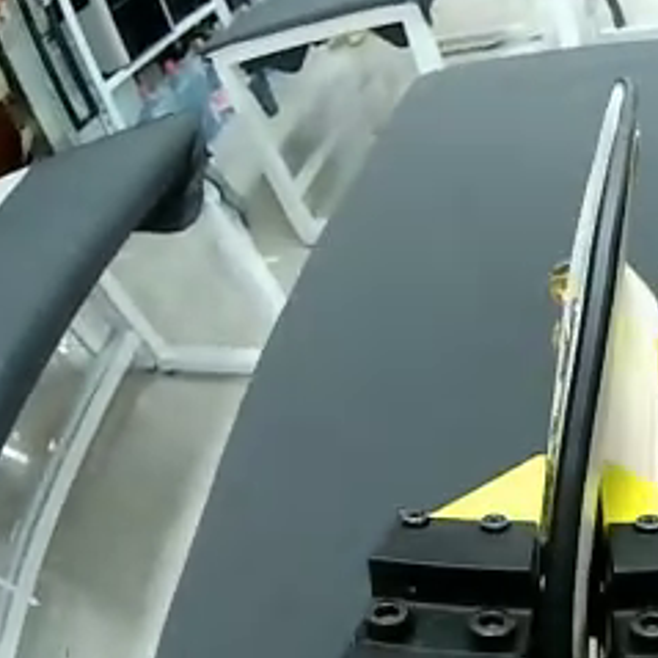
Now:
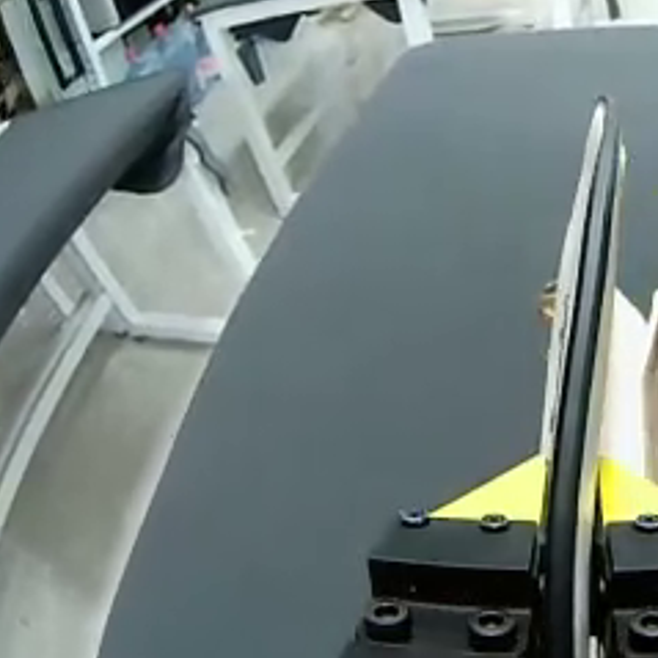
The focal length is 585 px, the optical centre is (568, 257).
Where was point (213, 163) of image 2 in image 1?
[232, 199]
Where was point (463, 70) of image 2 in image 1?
[473, 95]
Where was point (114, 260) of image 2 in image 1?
[140, 297]
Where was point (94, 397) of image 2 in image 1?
[127, 433]
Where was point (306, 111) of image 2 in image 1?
[322, 139]
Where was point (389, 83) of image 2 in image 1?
[401, 112]
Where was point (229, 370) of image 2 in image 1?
[263, 401]
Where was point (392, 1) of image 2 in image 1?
[398, 27]
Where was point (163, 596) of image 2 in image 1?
[211, 620]
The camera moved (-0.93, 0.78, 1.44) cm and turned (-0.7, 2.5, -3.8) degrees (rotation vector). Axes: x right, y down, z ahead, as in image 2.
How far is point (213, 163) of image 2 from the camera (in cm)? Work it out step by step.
Match in image 1: (232, 199)
Lens distortion: too large to triangulate
Estimated depth ≈ 103.9 cm
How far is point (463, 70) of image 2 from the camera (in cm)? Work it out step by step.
Match in image 1: (473, 95)
Lens distortion: too large to triangulate
Estimated depth ≈ 69.7 cm
